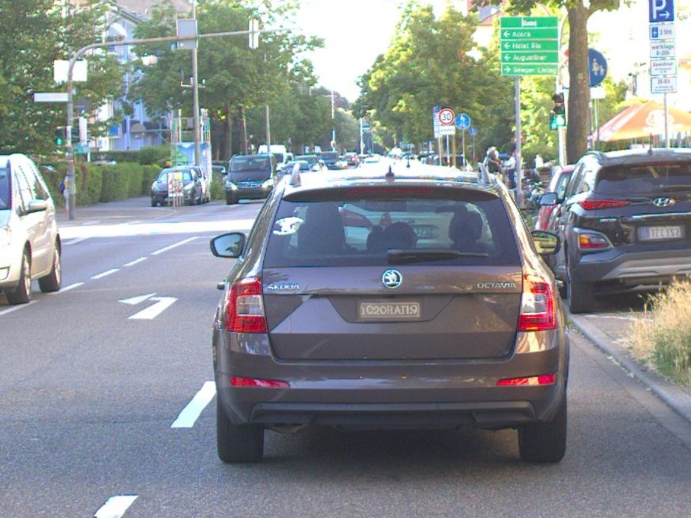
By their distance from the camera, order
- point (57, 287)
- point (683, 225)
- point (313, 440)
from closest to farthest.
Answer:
point (313, 440) < point (683, 225) < point (57, 287)

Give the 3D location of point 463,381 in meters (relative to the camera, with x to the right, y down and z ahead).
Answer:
(0.53, 0.54, 11.38)

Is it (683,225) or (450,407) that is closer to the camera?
(450,407)

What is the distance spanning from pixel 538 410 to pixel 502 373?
24cm

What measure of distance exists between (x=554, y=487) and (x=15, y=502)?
2.47 m

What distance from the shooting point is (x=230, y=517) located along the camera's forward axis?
10.9m

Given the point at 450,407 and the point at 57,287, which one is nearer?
the point at 450,407

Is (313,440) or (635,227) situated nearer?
(313,440)

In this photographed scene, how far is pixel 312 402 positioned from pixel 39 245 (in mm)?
17630

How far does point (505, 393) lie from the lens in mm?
11380

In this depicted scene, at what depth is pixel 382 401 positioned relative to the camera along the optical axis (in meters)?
11.3

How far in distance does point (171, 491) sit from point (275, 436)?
672 mm

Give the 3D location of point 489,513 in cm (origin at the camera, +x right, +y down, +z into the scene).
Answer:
(62, 109, 1094)

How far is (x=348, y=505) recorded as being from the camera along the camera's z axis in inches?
441

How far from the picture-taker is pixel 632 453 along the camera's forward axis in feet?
43.0

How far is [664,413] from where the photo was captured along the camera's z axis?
15.3m

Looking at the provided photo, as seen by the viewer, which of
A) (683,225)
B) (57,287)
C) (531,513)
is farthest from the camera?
(57,287)

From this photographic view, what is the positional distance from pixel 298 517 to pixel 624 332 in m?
11.4

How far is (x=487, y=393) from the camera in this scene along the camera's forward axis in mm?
11374

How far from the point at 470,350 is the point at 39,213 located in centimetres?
1819

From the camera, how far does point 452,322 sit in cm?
1141

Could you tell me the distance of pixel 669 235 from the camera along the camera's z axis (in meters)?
24.2

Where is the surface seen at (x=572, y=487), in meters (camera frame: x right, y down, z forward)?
(1.05, 1.05, 11.75)
